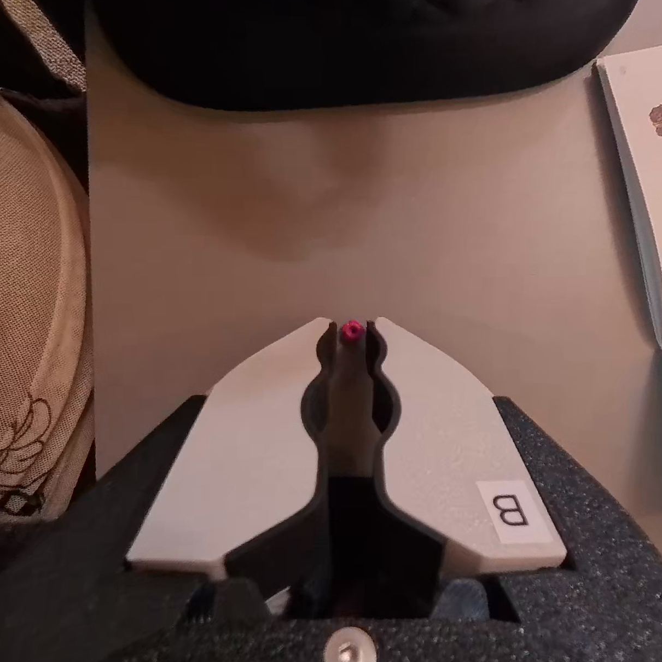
Is the point at <226, 445> at a shallower depth than the point at <122, 190>? yes
Looking at this photo, would you say the point at <295, 435> is nearer to the camera than the point at <526, 228>? yes
The point at <599, 151> is how far from the camera? 6 in
At what distance from the camera does the point at <334, 515> appear? 6 in
Please compute the straight-line distance between the point at <295, 435> and the point at <334, 515>. 3 in
For this image, determine the depth of the point at <120, 267>. 6 in
Give me the direct distance from the point at <122, 190> to the point at <226, 445>. 5 in
